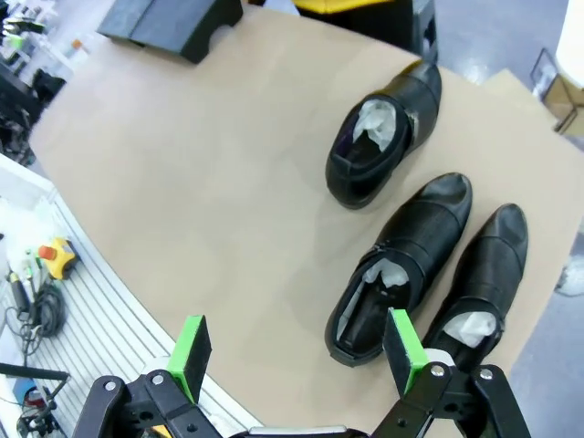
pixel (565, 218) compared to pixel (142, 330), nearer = Pixel (565, 218).
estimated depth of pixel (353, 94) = 49.3 cm.
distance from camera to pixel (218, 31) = 60.0 cm.
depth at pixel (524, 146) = 39.9 cm.
